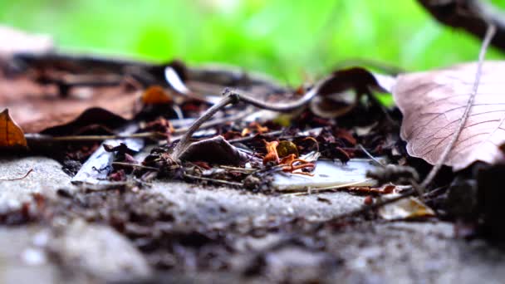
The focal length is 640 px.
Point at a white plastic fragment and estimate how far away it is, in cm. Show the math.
Location: (328, 175)
Edge pixels: (272, 183), (377, 166)
Apparent size = √((377 − 272)² + (183 − 166)²) = 106 px
True size ≈ 4.4 cm
Depth = focal length × true size / apparent size = 640 × 4.4 / 106 = 26.6 cm
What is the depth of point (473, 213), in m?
0.216
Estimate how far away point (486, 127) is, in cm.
24.9
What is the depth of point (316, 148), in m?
0.284
